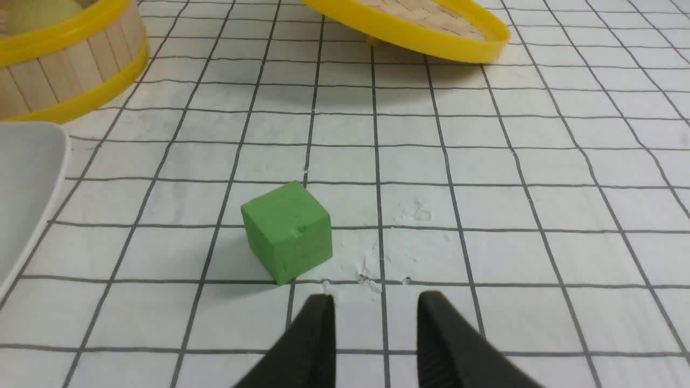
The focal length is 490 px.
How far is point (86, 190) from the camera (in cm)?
31.5
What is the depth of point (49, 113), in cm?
35.3
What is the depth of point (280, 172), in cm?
33.2
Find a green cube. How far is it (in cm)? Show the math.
Pixel: (287, 231)
Endpoints: (268, 192), (311, 269)
Span in pixels = sqrt((311 - 268)^2 + (269 - 192)^2) = 88 px
Actual span: about 4.8 cm
Depth = focal length * actual span / span in pixels = 490 * 4.8 / 88 = 26.7 cm
